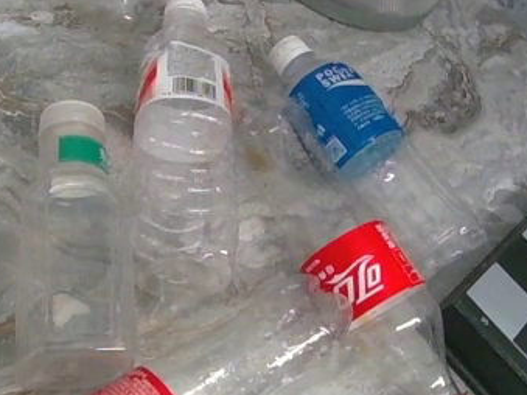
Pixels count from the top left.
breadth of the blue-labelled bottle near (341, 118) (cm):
6
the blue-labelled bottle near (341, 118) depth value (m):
0.42
